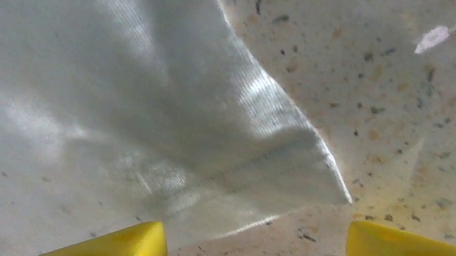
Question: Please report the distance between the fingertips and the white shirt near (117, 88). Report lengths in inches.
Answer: That's about 2.3 inches.

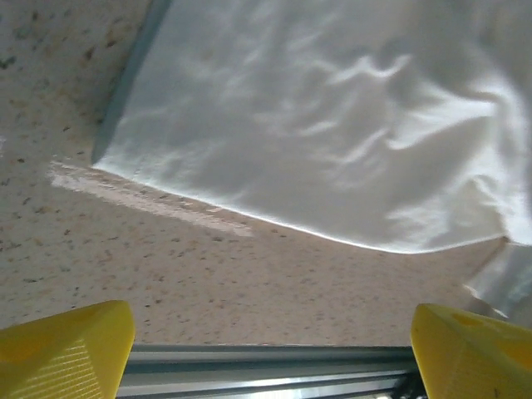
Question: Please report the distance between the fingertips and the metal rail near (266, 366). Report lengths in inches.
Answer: That's about 8.8 inches.

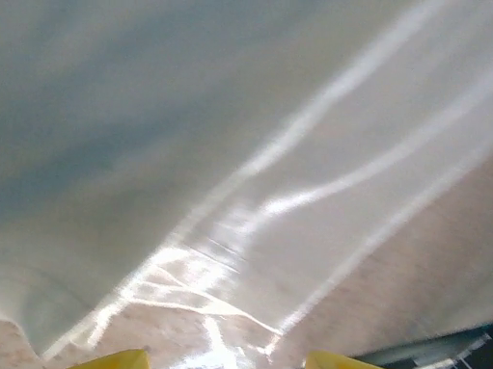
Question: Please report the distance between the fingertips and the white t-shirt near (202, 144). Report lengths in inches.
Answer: That's about 2.4 inches.

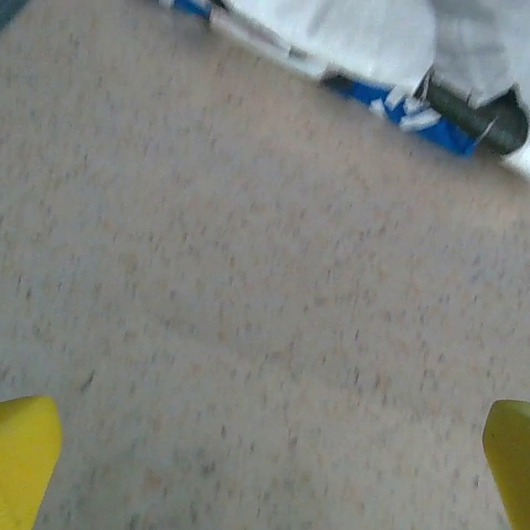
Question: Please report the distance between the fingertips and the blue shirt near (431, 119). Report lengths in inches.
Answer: That's about 8.4 inches.

